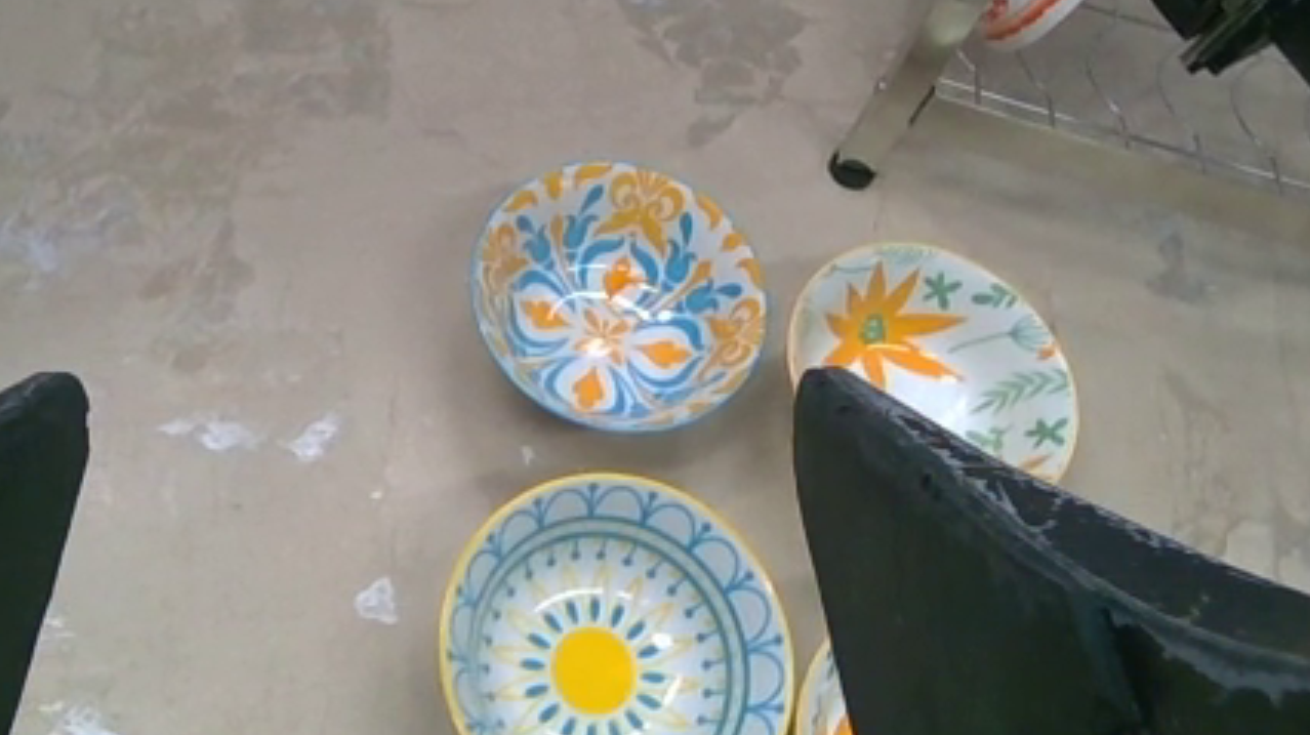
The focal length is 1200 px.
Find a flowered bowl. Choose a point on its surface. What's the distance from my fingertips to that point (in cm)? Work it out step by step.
Where the fingertips would meet: at (438, 396), depth: about 14.8 cm
Flowered bowl: at (616, 638), depth: about 44.3 cm
Ahead = object depth - fingertip depth = 44.3 - 14.8 = 29.5 cm
Right of the fingertips: about 5.0 cm
Down from the fingertips: about 14.0 cm
Total distance = sqrt(ahead^2 + right^2 + down^2) = sqrt(29.5^2 + 5.0^2 + 14.0^2) = 33.0 cm
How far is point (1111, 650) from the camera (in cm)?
6.8
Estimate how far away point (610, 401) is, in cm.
49.8
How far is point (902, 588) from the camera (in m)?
0.106
